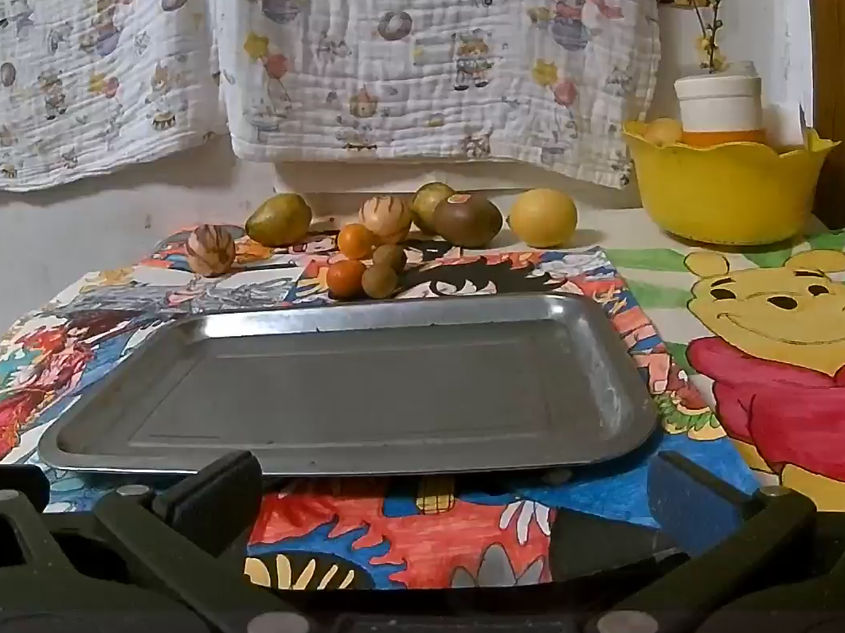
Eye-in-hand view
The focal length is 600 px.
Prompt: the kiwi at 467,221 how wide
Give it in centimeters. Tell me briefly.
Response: Edge to edge, the kiwi at 467,221 spans 6.1 centimeters.

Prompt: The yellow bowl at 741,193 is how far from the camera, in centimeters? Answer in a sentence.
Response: From where the picture was taken, the yellow bowl at 741,193 is about 44.8 centimeters away.

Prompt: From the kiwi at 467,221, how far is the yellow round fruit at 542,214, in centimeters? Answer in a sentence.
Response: Measured point to point, the kiwi at 467,221 and the yellow round fruit at 542,214 are 7.0 centimeters apart.

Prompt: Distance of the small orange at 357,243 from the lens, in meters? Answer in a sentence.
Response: From the lens, the small orange at 357,243 is about 0.555 meters away.

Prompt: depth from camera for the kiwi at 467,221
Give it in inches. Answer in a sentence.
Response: From the lens, the kiwi at 467,221 is about 21.5 inches away.

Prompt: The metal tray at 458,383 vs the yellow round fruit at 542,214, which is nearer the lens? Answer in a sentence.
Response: Between the metal tray at 458,383 and the yellow round fruit at 542,214, the lens is nearest to the metal tray.

